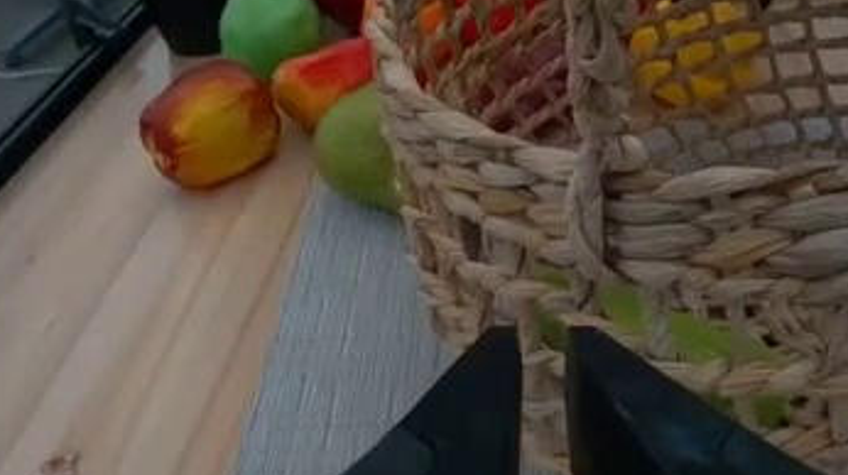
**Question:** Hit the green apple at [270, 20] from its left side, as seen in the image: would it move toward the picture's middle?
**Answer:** yes

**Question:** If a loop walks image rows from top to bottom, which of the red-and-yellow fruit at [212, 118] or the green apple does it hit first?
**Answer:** the green apple

